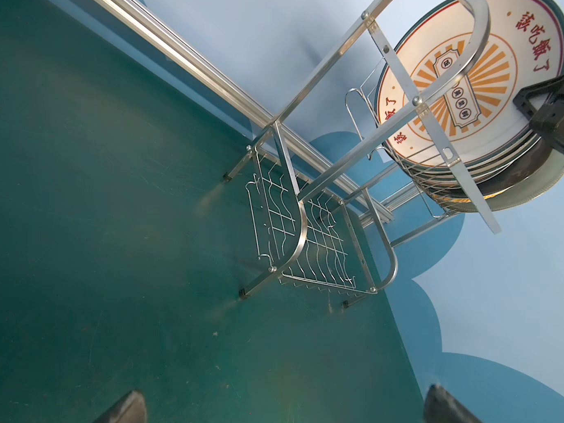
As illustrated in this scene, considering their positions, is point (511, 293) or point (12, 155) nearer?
point (12, 155)

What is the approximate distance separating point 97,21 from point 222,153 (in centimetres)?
26.4

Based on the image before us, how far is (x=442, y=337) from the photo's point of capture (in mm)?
728

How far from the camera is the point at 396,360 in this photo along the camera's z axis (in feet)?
2.17

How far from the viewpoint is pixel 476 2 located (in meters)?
0.27

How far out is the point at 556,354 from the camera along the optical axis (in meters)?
0.58

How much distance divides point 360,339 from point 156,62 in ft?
2.15

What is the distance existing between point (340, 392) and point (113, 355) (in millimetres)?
376

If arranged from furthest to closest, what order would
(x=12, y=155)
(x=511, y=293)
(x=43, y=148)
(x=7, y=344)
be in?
(x=511, y=293) → (x=43, y=148) → (x=12, y=155) → (x=7, y=344)

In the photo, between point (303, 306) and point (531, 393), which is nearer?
point (303, 306)

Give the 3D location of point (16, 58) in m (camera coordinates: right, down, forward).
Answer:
(-0.321, -0.173, 0.357)

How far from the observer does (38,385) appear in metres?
0.22

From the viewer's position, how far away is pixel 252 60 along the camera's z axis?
22.36 inches

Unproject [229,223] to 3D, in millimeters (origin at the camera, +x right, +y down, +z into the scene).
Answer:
(-90, 22, 477)

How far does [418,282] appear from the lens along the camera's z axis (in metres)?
0.81

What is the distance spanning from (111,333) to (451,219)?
866mm

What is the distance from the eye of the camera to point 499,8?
32.7 centimetres

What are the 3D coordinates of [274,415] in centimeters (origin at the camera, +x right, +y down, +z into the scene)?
(-1.0, 25.7, 35.2)

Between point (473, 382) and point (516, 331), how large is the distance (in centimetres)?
15.8

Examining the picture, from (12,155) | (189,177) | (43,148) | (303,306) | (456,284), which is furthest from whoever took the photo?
(456,284)

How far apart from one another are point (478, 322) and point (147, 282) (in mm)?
788

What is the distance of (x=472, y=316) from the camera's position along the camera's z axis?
700mm

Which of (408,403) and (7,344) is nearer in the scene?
(7,344)
